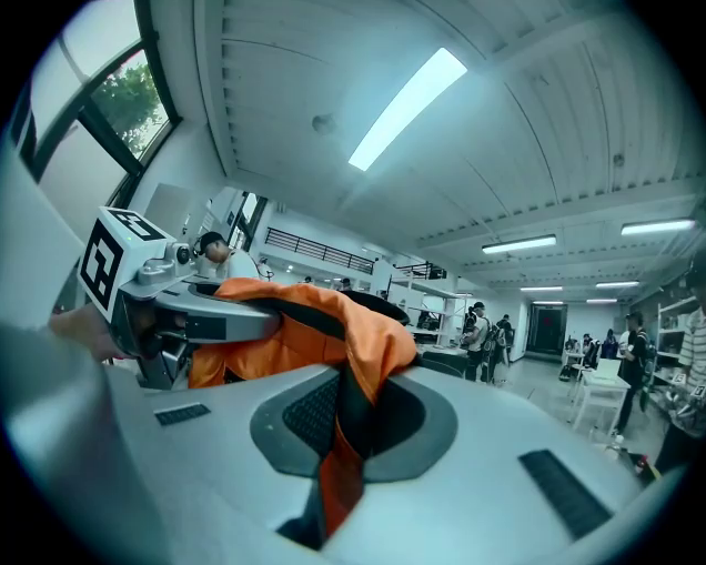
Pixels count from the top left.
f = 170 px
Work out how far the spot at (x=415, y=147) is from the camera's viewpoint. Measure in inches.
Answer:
About 53.4 in
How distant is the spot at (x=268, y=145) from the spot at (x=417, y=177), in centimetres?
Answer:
About 195.4 cm
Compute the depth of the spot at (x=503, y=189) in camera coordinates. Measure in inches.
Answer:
About 56.1 in
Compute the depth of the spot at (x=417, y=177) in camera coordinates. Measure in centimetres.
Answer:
About 177.4 cm
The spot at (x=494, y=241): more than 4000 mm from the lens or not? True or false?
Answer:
False
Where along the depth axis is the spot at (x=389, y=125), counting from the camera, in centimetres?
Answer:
About 89.2 cm
